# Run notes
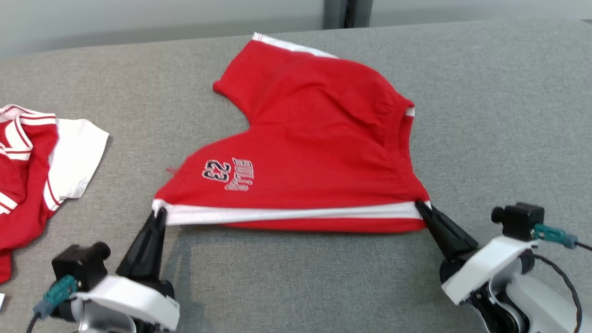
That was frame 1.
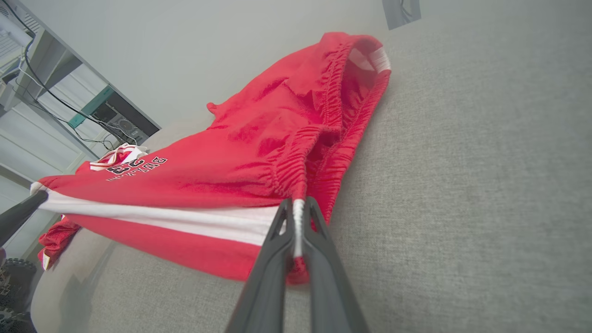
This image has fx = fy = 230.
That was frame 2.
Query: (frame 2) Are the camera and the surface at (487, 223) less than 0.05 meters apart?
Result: No
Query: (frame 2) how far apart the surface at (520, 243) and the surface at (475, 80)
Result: 0.133 meters
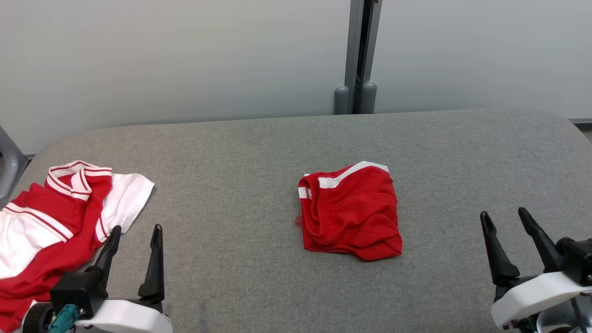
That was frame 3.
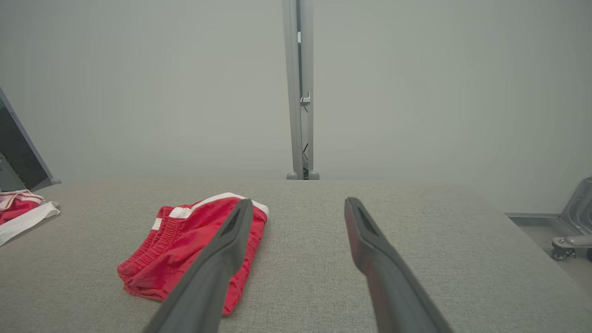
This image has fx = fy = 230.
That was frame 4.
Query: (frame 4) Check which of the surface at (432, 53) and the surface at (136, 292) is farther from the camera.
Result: The surface at (432, 53)
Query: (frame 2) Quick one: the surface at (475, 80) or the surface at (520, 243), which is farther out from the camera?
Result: The surface at (475, 80)
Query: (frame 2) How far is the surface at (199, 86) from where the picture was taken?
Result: 0.779 meters
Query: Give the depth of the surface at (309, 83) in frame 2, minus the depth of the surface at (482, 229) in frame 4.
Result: -0.149 meters
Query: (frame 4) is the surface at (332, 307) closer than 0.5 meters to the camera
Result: Yes
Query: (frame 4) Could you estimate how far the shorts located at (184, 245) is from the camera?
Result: 0.252 meters
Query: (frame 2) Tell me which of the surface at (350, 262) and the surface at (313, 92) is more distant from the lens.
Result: The surface at (313, 92)
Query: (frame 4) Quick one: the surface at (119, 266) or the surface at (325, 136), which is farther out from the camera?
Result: The surface at (325, 136)
